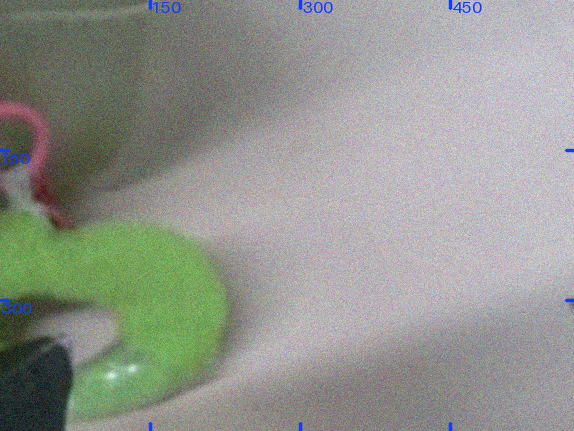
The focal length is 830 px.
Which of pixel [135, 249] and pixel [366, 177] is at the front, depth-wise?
pixel [135, 249]
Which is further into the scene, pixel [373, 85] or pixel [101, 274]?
pixel [373, 85]
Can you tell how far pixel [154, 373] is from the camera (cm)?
19.0 cm
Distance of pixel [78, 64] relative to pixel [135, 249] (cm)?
4.6 cm
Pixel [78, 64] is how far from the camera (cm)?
18.3 cm
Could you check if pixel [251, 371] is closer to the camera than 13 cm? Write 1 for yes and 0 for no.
0
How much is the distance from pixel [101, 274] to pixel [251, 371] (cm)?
4.3 cm
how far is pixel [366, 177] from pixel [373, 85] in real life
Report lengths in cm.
3.6 cm
